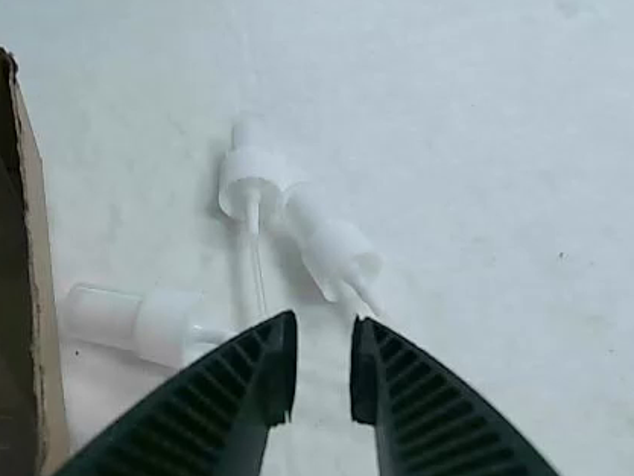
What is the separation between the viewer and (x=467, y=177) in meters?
0.285

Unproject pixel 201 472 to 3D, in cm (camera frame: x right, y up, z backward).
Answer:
(-1.6, -3.2, -9.4)

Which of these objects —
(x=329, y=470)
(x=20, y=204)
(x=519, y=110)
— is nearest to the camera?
(x=329, y=470)

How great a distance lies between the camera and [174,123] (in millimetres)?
293

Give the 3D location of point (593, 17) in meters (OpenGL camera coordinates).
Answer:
(0.149, 0.119, -0.363)

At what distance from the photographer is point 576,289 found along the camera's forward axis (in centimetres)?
25.4

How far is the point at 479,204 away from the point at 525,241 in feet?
0.078

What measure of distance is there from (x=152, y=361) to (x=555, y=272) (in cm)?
15.0

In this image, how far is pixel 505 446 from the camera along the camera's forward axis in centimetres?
9.7

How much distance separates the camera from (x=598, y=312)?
24.8cm

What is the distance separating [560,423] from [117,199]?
178 millimetres

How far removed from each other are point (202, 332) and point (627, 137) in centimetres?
21.1

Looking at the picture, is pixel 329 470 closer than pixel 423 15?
Yes

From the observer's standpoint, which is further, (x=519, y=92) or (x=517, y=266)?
(x=519, y=92)

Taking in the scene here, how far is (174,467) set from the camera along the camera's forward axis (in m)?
0.094

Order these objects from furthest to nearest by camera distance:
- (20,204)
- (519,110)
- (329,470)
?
(519,110), (20,204), (329,470)

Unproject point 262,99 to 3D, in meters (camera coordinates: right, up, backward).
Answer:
(-0.024, 0.062, -0.307)

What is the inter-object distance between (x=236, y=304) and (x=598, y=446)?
0.128m

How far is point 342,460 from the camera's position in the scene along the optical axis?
0.688 ft

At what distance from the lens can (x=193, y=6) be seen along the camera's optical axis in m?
0.345

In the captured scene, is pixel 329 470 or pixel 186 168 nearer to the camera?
pixel 329 470

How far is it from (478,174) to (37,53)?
0.205 metres

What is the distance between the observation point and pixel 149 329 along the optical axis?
0.693 feet
